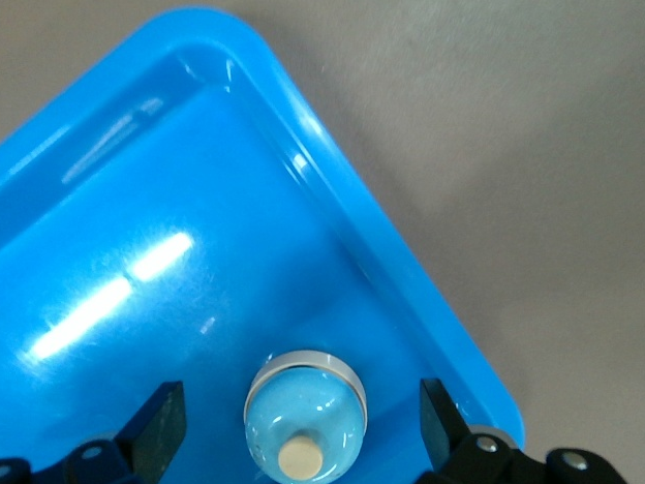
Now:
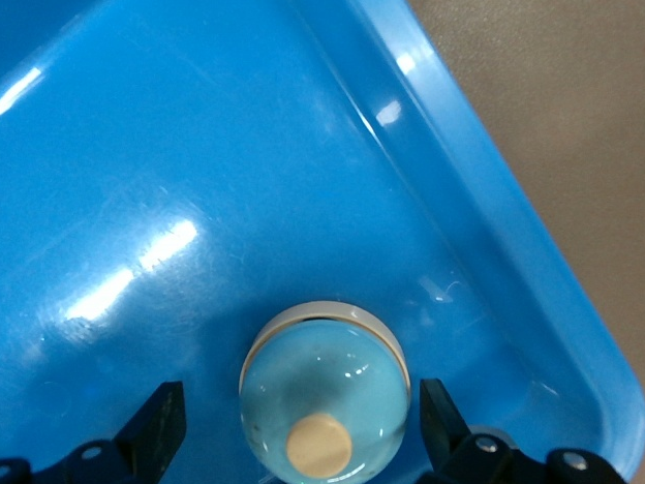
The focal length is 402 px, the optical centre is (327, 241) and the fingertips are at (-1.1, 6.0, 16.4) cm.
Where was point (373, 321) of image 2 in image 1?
[340, 364]
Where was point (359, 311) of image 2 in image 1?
[330, 358]
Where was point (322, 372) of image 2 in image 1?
[302, 407]
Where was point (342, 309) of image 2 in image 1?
[318, 358]
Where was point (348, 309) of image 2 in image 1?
[323, 358]
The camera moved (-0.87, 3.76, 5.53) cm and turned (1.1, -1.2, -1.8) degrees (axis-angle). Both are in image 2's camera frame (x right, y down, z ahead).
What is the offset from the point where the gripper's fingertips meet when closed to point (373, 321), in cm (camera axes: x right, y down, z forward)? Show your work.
Same point in image 1: (340, 364)
Lens distortion: small
Without the rotation = (340, 364) rotated by (-1.1, 1.2, 1.8) degrees = (345, 373)
Disparity in y = 373 - 321 = 52 px
Pixels from centre = 373 - 241 = 132 px
Depth = (focal length * move down - pixels from centre * move ahead) / disparity = (402 * 3.76 - 132 * 5.53) / 52 = (1511.52 - 729.96) / 52 = 781.56 / 52 = 15.0 cm
Right of the camera = (x - centre x) * depth / focal length = (373 - 327) * 15.0 / 402 = 1.7 cm
Down from the camera = (y - centre y) * depth / focal length = (321 - 241) * 15.0 / 402 = 3.0 cm
From the fingertips = (right, down, depth) - fingertips = (1.7, 3.0, 15.0) - (-1.1, 6.0, 16.4) = (2.8, -3.0, -1.4) cm
Between the fingers? no
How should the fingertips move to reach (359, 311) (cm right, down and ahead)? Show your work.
Same point in image 1: (330, 358)
Lens distortion: small
Without the rotation = (330, 358) rotated by (-1.1, 1.2, 1.8) degrees = (335, 367)
Disparity in y = 367 - 311 = 56 px
Pixels from centre = 367 - 241 = 126 px
Depth = (focal length * move down - pixels from centre * move ahead) / disparity = (402 * 3.76 - 126 * 5.53) / 56 = (1511.52 - 696.78) / 56 = 814.74 / 56 = 14.5 cm
Right of the camera = (x - centre x) * depth / focal length = (359 - 327) * 14.5 / 402 = 1.2 cm
Down from the camera = (y - centre y) * depth / focal length = (311 - 241) * 14.5 / 402 = 2.5 cm
From the fingertips = (right, down, depth) - fingertips = (1.2, 2.5, 14.5) - (-1.1, 6.0, 16.4) = (2.3, -3.5, -1.9) cm
Between the fingers? no
